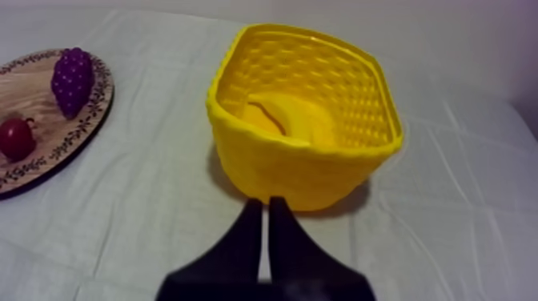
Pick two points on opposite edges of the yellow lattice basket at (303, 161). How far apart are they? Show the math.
Real size ≈ 16.4 cm
Edges: (209, 89), (394, 151)
Apparent size = √((394 - 209)² + (151 - 89)²) = 195 px
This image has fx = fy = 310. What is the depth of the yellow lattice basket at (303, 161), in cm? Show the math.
Distance from the camera = focal length · real size / apparent size = 310 · 16.4 / 195 = 26.1 cm
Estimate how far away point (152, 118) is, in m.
0.367
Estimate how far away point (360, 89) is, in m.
0.392
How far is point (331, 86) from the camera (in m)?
0.424
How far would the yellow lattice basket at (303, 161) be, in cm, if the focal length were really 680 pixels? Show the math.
Distance from the camera = focal length · real size / apparent size = 680 · 16.4 / 195 = 57.2 cm
